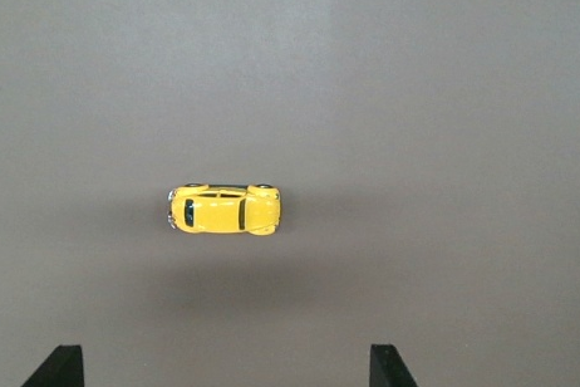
> To pick up the yellow beetle car, how wide is it across? Tell me briefly.
About 0.047 metres, judging by the image.
> Next: overall length of the yellow beetle car. Tell me briefly.
Roughly 0.106 metres.
> How far does the yellow beetle car lie from the point of view of this shot? Tell me briefly.
Close to 0.455 metres.
